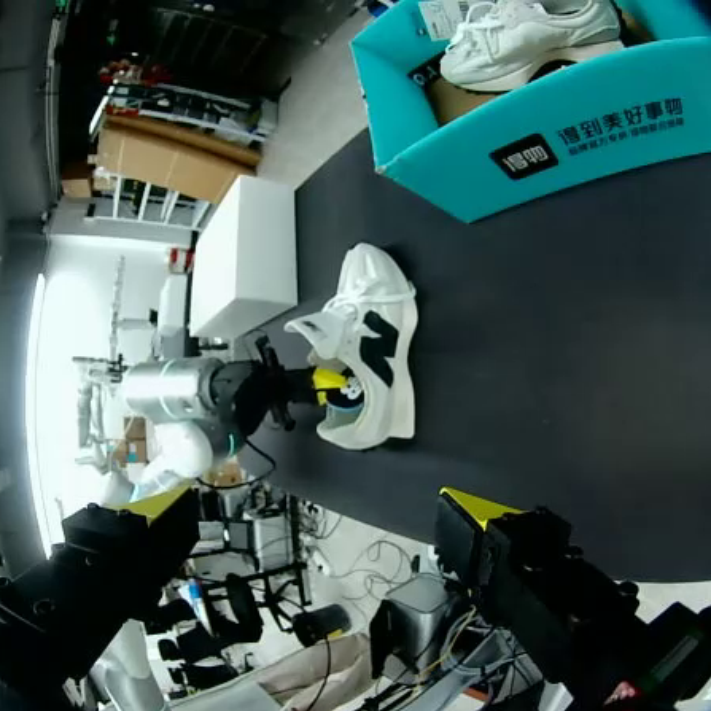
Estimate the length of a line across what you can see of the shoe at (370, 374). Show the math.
Real size ≈ 23.4 cm
Endpoints: (339, 277), (390, 436)
Size in pixels = √((390 - 339)² + (436 - 277)²) = 167 px
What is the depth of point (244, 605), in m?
1.953
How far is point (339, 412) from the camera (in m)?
0.449
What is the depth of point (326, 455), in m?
0.602
